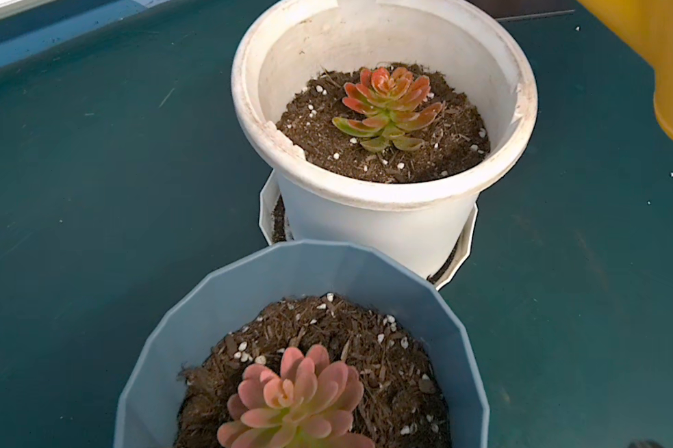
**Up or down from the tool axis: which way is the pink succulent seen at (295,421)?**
Down

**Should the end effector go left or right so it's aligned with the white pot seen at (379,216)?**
Left

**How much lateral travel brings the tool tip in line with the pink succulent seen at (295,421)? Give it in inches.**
Left 1.7 inches

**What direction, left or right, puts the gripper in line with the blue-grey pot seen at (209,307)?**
Left

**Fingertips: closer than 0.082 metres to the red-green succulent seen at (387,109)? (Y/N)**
N

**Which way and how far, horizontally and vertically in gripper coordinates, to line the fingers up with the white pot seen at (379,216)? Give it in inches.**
Left 0.4 inches; down 0.9 inches

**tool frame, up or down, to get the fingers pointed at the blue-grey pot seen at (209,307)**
Down

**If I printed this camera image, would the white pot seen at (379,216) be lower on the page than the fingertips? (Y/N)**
N

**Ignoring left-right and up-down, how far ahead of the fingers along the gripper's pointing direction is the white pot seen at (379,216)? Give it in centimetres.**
12.8 centimetres

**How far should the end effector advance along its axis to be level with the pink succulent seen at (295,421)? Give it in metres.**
0.065 metres

